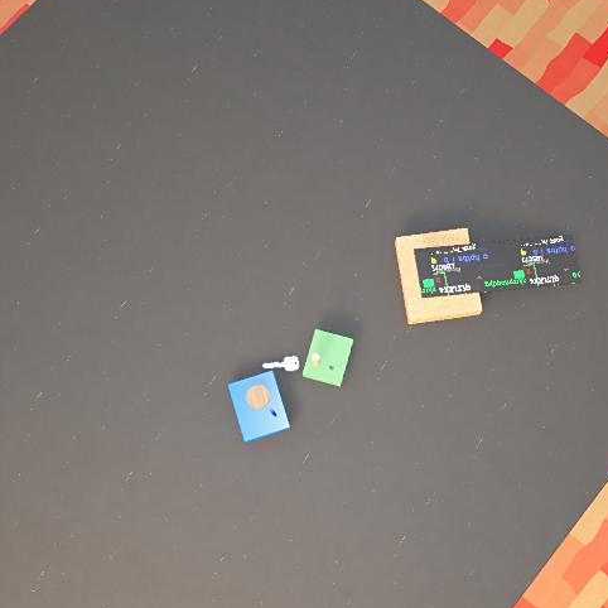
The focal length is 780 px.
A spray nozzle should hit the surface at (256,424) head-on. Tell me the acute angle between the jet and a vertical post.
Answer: 0 deg
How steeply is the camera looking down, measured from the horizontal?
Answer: 75 deg
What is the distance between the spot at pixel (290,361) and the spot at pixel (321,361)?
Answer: 46 mm
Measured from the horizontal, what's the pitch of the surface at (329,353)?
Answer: 0 deg
